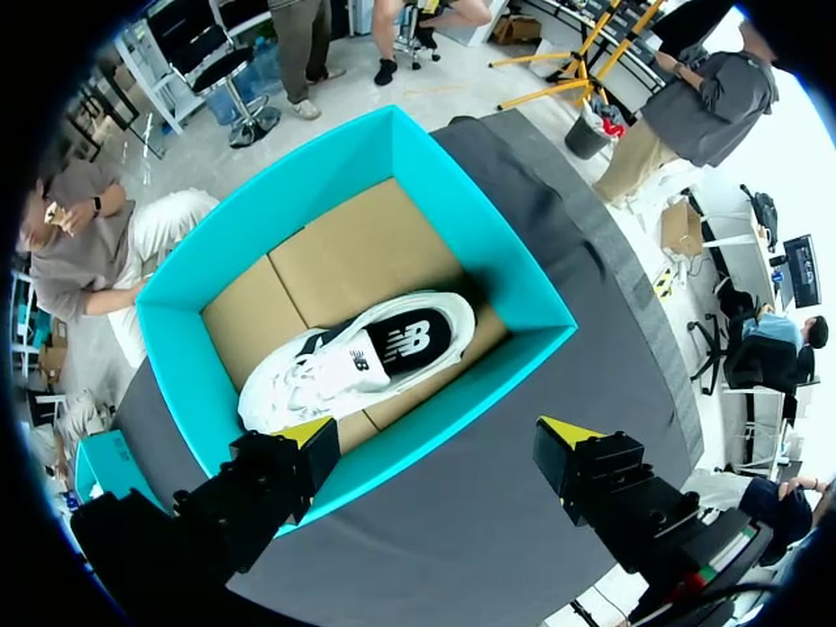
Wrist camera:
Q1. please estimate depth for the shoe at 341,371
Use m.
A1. 0.230 m

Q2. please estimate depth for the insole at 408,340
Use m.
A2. 0.291 m

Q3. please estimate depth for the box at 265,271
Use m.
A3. 0.314 m

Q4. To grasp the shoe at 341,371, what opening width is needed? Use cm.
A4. 7.6 cm

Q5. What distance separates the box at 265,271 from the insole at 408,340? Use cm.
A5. 22.1 cm

